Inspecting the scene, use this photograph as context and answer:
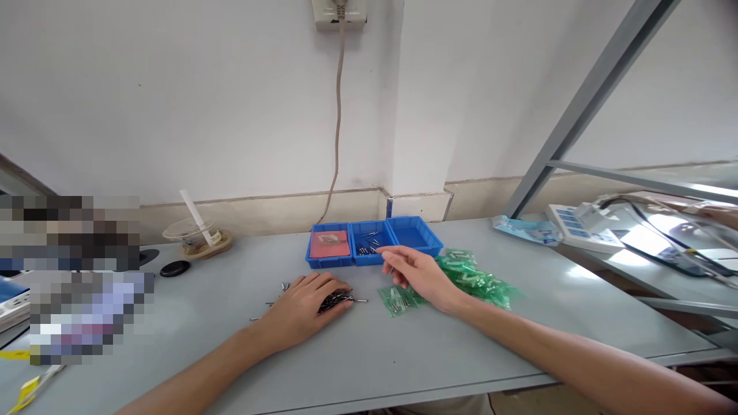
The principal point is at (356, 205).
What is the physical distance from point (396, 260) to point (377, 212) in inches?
12.58

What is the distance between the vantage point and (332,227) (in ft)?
1.636

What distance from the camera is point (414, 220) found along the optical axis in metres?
0.512

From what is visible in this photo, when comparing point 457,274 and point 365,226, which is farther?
point 365,226

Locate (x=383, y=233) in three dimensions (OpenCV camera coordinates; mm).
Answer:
(75, 104, 508)

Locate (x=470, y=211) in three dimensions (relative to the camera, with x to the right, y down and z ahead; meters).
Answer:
(0.425, 0.029, 0.675)

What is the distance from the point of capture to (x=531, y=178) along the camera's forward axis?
0.469 metres

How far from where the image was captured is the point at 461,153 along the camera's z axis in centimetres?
51.0

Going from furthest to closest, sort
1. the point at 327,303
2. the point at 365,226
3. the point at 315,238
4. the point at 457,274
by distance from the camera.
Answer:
1. the point at 365,226
2. the point at 315,238
3. the point at 457,274
4. the point at 327,303

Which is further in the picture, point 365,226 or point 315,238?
point 365,226

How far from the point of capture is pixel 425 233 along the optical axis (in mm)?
468

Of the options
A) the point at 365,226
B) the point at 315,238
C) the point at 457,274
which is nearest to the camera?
the point at 457,274

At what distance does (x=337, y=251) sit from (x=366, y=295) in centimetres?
11.8

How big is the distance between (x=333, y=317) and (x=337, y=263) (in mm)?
129

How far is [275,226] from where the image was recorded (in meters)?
0.617

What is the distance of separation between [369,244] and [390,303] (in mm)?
179

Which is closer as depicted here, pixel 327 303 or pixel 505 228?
pixel 327 303

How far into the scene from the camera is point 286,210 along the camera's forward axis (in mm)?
574

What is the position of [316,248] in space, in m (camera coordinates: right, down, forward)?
(-0.088, 0.125, 0.402)

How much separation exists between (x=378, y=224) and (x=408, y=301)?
24.3cm

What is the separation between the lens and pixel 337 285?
0.317m

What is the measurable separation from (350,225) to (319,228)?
0.279ft

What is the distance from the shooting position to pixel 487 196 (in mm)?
635
